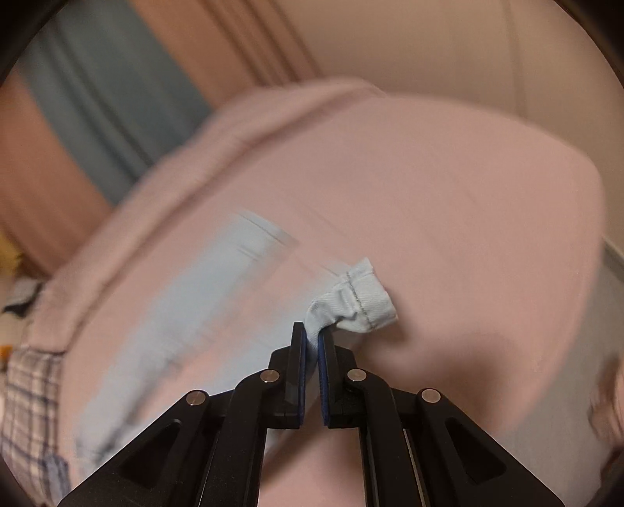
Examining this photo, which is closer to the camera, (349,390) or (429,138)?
(349,390)

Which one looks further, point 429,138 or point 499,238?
point 429,138

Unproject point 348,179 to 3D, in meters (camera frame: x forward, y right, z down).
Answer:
(0.324, 0.055, -0.124)

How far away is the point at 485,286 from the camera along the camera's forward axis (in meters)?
0.161

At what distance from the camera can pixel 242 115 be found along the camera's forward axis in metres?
0.708

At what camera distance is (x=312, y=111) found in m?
0.591

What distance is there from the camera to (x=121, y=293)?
0.510 meters

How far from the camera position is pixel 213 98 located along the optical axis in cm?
104.0

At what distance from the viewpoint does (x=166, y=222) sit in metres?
0.597

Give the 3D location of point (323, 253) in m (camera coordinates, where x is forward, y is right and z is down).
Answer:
(0.265, 0.014, -0.015)

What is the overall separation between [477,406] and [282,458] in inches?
6.09

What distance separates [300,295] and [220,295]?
11.0cm

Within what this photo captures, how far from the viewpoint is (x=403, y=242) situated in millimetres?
225

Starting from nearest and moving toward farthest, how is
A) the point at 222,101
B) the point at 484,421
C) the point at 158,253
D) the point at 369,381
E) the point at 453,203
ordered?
the point at 369,381, the point at 484,421, the point at 453,203, the point at 158,253, the point at 222,101

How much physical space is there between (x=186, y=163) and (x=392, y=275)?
29.99 inches

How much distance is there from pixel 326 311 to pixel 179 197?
2.075 ft

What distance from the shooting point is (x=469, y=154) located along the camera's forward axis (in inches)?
9.87

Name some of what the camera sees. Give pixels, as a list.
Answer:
- leg hem (358, 300)
